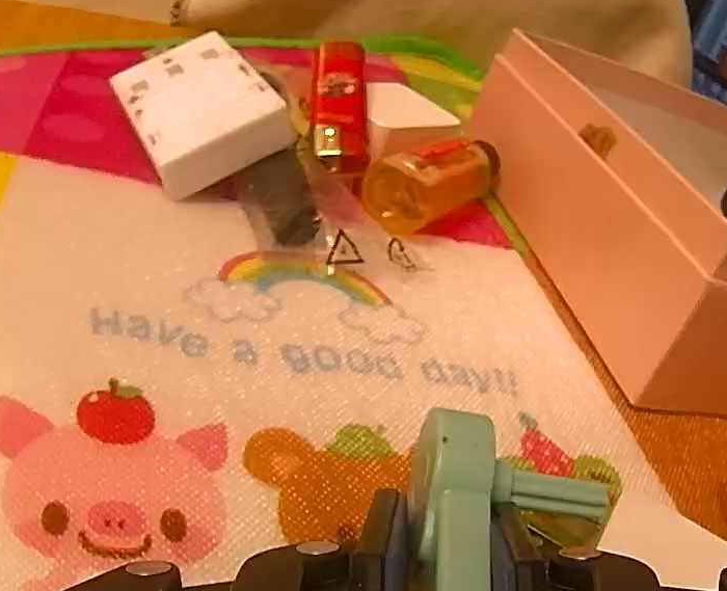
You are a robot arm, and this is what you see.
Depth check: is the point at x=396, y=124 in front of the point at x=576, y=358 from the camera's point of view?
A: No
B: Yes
A: No
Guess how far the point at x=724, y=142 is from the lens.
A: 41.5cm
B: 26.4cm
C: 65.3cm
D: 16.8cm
A: 41.5cm
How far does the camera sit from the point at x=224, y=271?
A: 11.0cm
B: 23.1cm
B: 23.1cm
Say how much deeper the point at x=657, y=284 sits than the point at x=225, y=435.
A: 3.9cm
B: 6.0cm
B: 6.0cm
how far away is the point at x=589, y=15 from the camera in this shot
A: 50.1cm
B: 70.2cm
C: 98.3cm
A: 50.1cm
